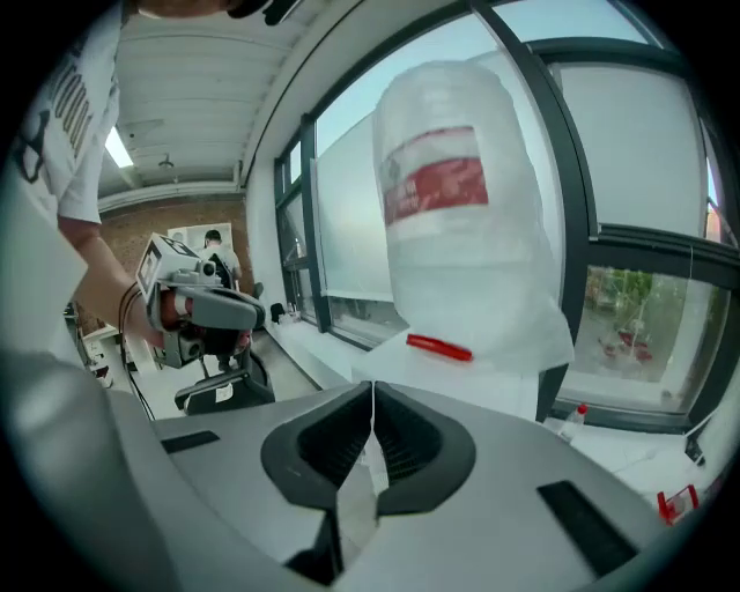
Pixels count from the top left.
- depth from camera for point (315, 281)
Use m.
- Estimated at 1.626 m.
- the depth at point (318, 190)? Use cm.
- Point (318, 190) sits about 142.2 cm away.
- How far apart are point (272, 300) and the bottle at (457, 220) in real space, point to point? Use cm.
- Roughly 252.5 cm in a straight line.
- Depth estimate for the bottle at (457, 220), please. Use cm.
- It's about 17.5 cm away.
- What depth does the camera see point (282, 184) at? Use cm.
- About 200.2 cm.
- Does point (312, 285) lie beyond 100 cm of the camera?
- yes
